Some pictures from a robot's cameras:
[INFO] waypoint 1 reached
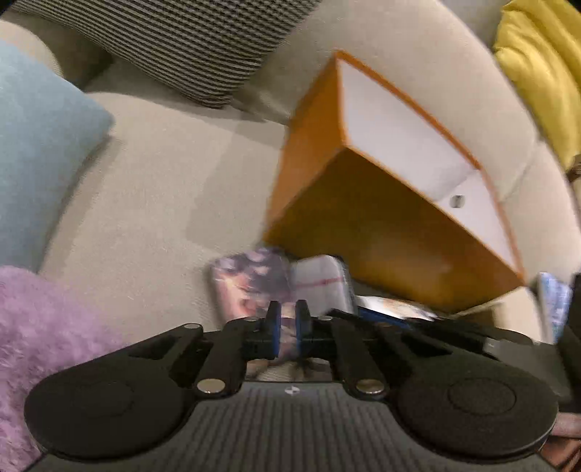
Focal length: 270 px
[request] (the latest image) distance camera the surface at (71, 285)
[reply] 0.13 m.
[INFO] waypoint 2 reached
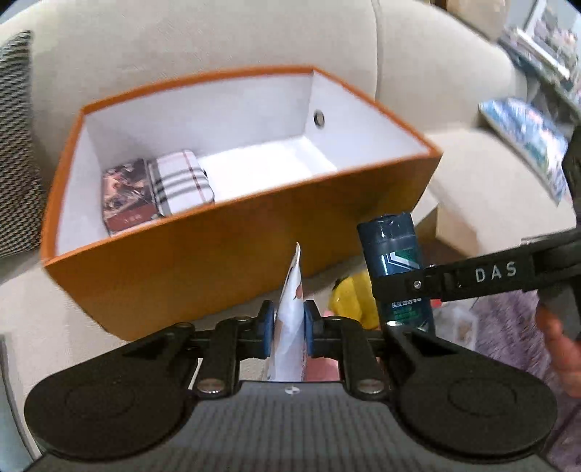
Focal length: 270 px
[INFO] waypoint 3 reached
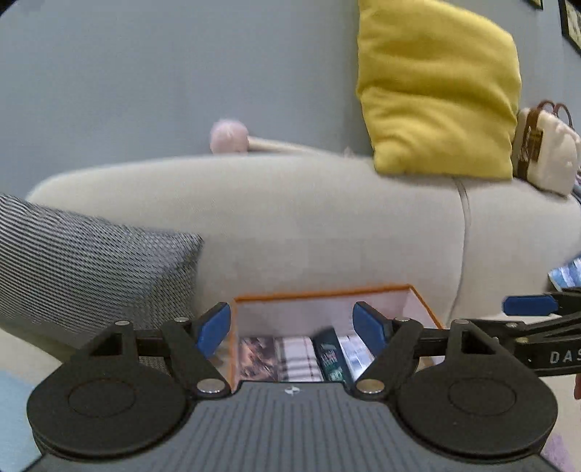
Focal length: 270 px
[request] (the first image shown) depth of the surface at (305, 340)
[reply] 0.10 m.
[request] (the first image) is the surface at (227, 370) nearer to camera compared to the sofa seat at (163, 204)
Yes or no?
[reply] Yes.
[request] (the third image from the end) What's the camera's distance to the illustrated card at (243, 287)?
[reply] 0.17 m.
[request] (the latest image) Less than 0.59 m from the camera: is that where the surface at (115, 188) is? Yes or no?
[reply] Yes.
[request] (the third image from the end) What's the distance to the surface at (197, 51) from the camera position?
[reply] 0.21 m.
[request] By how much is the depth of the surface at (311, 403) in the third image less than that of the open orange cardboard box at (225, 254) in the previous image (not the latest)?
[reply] 0.10 m.
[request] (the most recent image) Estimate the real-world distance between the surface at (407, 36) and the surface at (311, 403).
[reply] 0.51 m.
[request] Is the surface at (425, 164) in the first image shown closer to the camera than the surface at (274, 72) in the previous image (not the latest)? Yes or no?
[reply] No.
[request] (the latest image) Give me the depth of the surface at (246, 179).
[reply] 0.38 m.
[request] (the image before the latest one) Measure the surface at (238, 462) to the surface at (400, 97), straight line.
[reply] 0.53 m.
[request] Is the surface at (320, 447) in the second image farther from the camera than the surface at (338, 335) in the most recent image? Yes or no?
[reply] No.
